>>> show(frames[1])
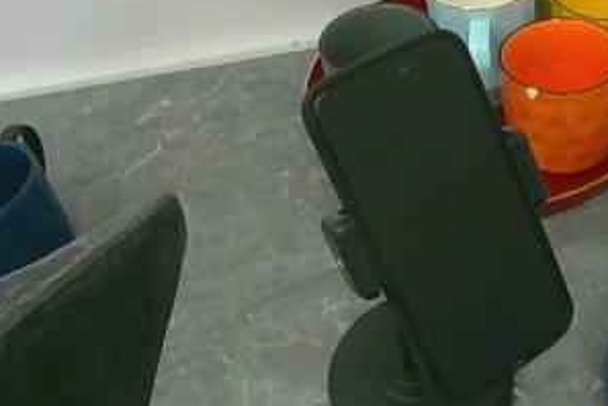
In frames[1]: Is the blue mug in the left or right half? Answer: Left.
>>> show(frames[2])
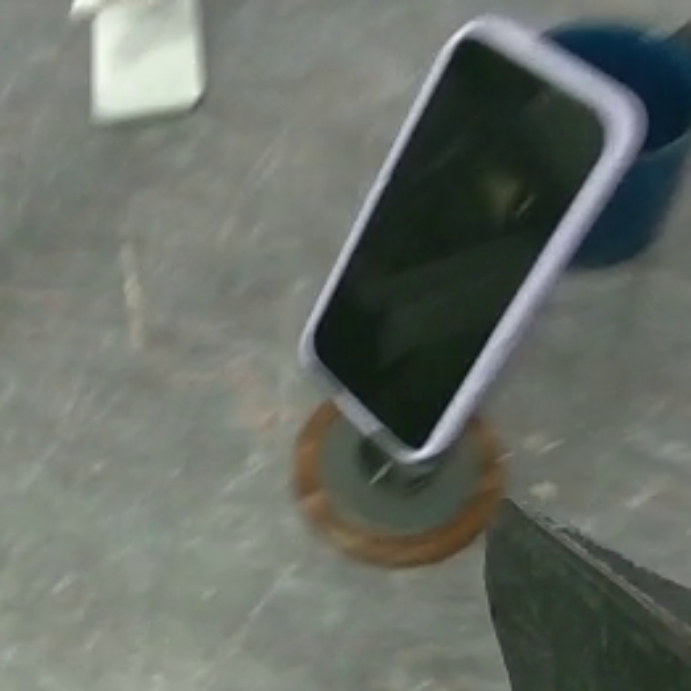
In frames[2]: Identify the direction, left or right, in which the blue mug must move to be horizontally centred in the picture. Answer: Left.
